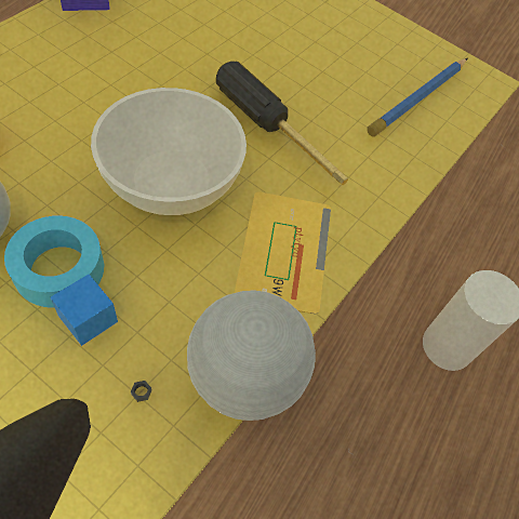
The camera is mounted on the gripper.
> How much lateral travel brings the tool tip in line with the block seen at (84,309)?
12.0 centimeters to the left.
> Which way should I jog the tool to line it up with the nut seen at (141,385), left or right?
Left.
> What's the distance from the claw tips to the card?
Roughly 25.8 centimeters.
